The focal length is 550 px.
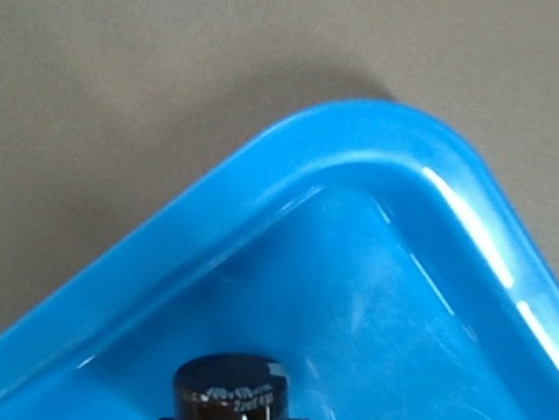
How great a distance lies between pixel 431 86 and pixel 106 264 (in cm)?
9.6

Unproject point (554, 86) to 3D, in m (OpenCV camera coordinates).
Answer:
(0.073, -0.033, 0.150)

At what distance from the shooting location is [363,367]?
165 mm

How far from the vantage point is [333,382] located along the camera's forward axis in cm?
16.6

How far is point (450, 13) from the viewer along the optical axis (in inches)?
5.73

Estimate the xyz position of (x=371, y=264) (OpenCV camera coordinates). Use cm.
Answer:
(2.7, 1.6, 15.7)

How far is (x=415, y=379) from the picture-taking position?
0.17 metres

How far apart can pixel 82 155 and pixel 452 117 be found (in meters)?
0.10

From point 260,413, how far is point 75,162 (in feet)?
0.28

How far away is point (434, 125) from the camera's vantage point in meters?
0.12

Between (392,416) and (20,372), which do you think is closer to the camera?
(20,372)

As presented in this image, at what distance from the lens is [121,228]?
6.14 inches

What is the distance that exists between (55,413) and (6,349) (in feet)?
0.15

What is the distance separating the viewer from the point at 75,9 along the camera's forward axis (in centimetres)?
14.4

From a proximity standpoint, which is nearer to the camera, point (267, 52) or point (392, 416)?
point (267, 52)

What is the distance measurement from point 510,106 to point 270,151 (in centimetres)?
7.3

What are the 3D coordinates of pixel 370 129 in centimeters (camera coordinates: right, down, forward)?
(1.9, -1.7, 11.9)

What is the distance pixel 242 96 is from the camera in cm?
14.9

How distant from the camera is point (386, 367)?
16.5 centimetres

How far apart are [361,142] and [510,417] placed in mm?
111
